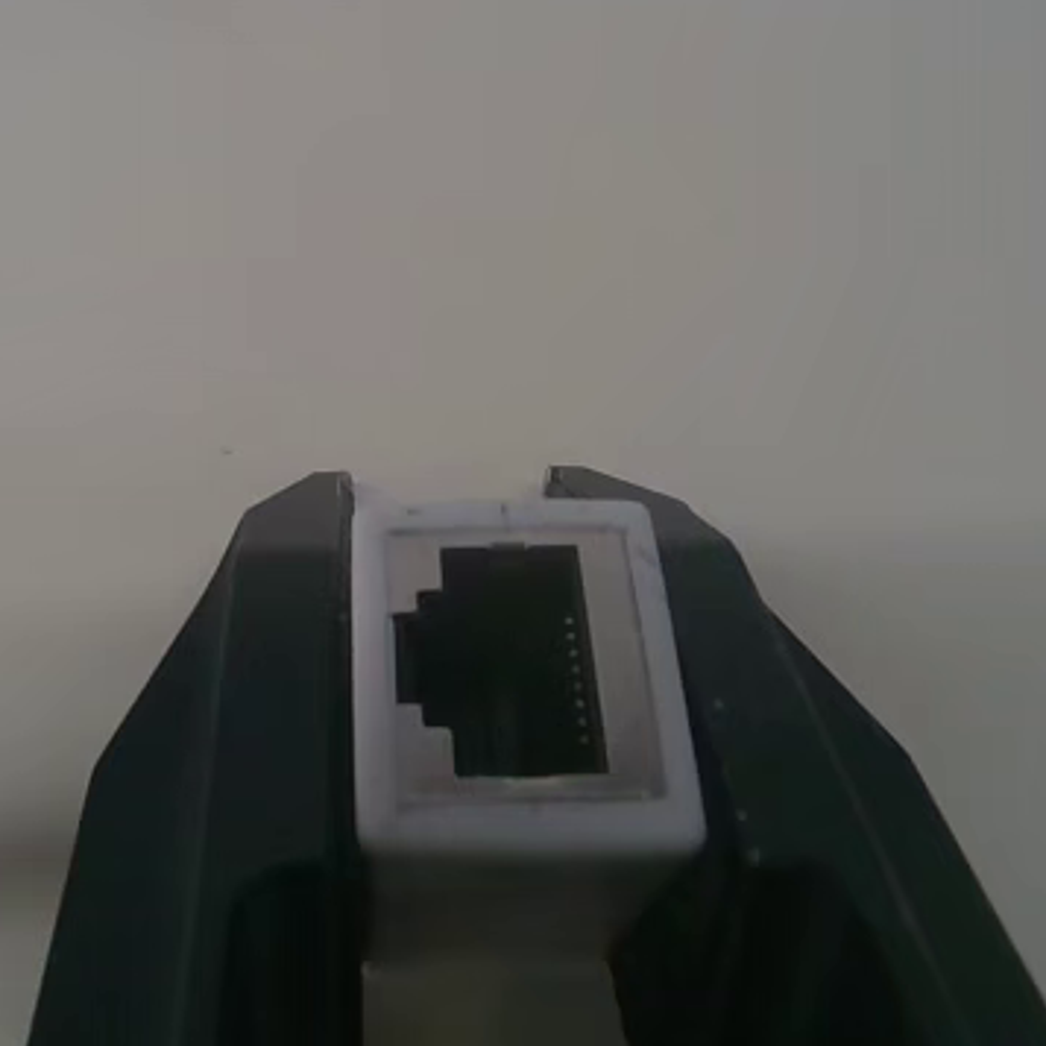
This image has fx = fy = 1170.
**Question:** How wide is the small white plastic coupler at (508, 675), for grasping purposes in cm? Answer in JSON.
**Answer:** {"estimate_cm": 1.9}

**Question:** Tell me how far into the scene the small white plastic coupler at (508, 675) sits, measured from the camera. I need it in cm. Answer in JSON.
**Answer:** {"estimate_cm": 7.0}

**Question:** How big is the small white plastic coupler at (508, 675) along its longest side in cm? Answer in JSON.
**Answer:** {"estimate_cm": 2.9}

